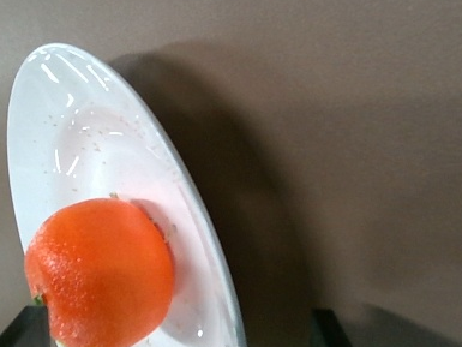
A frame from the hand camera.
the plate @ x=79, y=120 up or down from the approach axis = up
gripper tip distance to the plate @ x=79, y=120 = 13.1 centimetres
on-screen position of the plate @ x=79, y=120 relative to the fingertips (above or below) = above
